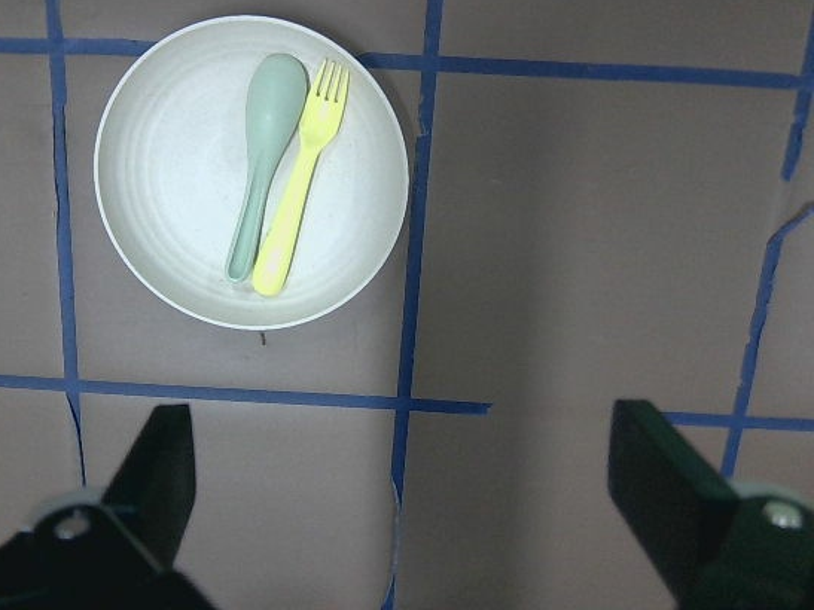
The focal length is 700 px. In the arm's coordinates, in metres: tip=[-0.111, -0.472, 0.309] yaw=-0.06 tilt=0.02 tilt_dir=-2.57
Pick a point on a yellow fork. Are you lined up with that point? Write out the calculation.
Yellow fork: pixel (323, 112)
Spot straight below the gripper: (384, 209)
Gap right in the image ≈ -0.037 m
Gap up in the image ≈ 0.064 m
Image right, in the arm's axes = (cos(yaw), sin(yaw)) = (cos(-0.06), sin(-0.06)) = (0.998, -0.060)
Image up, in the arm's axes = (-sin(yaw), cos(yaw)) = (0.060, 0.998)
Move = gap right × image right + gap up × image up = -0.037 × (0.998, -0.060) + 0.064 × (0.060, 0.998) = (-0.033, 0.066) m
Target = tip + move = (-0.111, -0.472) + (-0.033, 0.066) = (-0.144, -0.406) m
Length of the move = √((-0.033)² + 0.066²) = 0.074 m
Lined up (within 0.02 m)? 0.074 ≥ 0.02, so no
